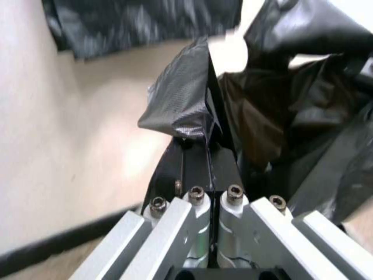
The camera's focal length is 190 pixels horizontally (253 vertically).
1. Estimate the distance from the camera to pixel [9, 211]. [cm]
40.8 cm.
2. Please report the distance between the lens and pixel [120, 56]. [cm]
38.0 cm.
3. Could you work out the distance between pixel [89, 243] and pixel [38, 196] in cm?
16.2 cm.
